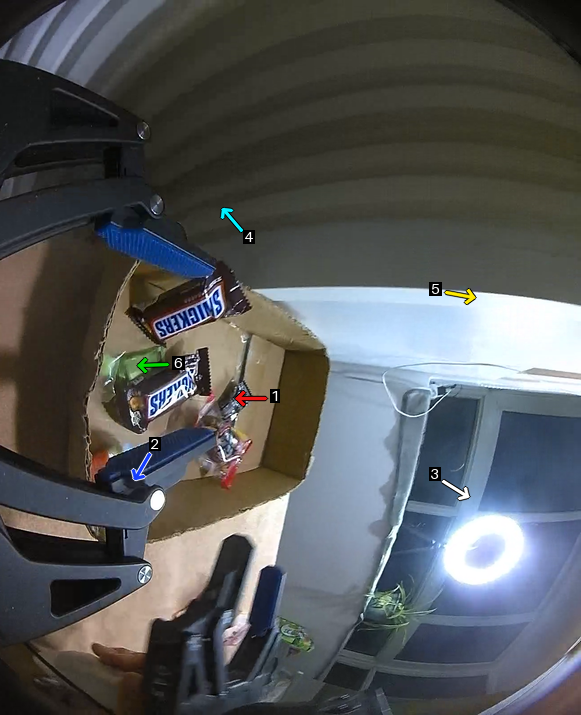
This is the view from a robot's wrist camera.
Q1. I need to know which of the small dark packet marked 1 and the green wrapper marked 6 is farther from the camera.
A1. Looks like the small dark packet.

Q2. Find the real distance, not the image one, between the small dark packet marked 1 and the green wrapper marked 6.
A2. Best guess: 4.5 inches.

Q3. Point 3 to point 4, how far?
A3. Roughly 66.4 inches in a straight line.

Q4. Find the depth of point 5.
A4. About 4.9 inches.

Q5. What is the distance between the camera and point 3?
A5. Point 3 sits about 44.0 inches away.

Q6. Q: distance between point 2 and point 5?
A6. The distance is about 6.9 inches.

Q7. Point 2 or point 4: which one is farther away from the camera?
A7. Point 4 is farther.

